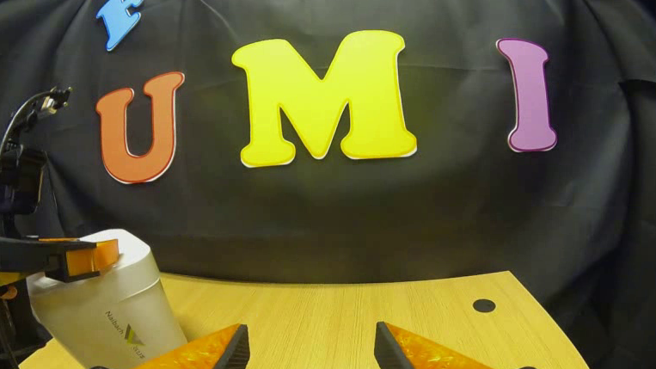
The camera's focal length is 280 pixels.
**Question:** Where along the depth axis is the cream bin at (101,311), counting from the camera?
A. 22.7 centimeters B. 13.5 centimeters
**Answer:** A

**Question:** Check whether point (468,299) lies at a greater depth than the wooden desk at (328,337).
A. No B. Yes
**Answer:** B

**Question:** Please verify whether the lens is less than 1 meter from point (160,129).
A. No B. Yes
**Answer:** B

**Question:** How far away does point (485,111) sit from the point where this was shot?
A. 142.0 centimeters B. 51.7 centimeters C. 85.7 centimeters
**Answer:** B

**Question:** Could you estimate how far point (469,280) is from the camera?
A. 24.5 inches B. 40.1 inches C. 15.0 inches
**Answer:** A

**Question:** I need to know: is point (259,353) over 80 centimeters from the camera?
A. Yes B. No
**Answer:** B

